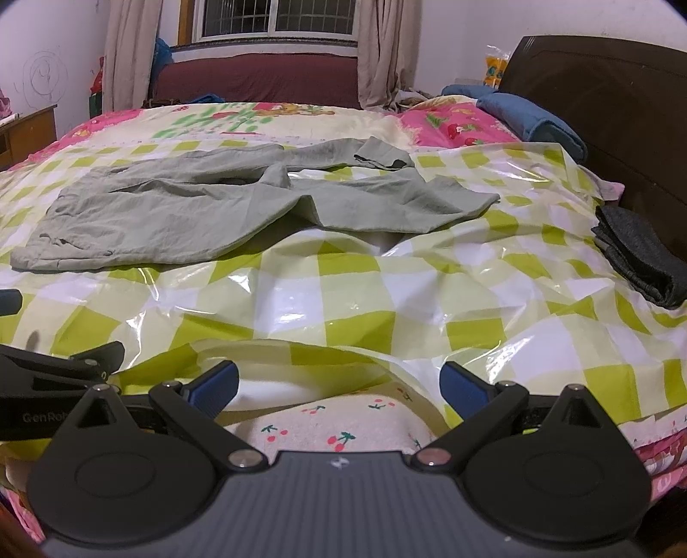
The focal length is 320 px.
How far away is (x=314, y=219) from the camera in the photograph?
343 mm

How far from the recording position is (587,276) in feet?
1.04

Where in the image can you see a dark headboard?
(601, 95)

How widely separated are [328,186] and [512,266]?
26.6 cm

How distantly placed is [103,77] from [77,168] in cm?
213.0

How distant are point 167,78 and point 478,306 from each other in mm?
2515

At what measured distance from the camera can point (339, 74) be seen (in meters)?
1.75

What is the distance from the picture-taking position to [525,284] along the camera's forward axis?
278 mm

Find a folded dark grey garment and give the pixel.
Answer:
[640, 253]

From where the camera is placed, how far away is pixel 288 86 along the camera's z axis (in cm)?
178.6

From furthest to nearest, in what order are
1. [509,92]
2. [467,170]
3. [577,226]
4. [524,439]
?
1. [509,92]
2. [467,170]
3. [577,226]
4. [524,439]

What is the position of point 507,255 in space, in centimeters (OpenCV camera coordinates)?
(20.2, -3.5, 34.5)

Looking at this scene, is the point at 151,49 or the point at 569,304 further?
the point at 151,49

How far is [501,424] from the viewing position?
0.07 m

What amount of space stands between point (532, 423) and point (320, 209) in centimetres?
31.6

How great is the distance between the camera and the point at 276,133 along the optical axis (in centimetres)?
73.1

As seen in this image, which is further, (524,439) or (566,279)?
(566,279)

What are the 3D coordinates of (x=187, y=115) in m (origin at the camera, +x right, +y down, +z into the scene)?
(-0.540, -0.607, 0.944)

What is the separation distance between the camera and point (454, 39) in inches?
60.83
